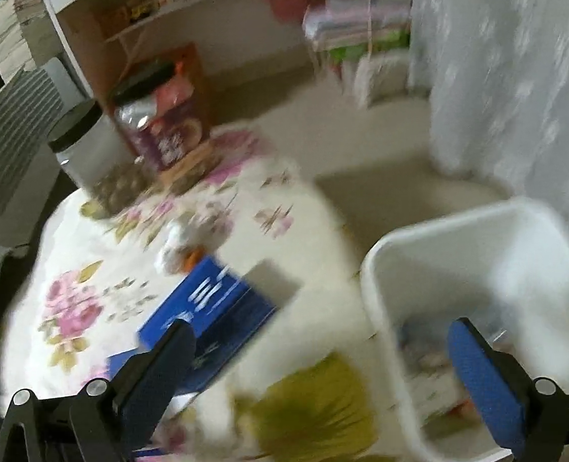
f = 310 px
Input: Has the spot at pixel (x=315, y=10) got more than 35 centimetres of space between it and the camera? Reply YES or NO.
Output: YES
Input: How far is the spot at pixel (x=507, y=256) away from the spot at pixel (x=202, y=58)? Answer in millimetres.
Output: 1197
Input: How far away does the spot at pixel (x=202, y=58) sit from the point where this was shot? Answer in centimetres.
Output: 106.2
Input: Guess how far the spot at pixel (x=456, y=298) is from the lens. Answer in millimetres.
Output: 386
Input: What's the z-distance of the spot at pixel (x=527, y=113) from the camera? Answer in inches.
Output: 15.5
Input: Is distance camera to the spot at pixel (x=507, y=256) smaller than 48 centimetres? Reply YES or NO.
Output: YES
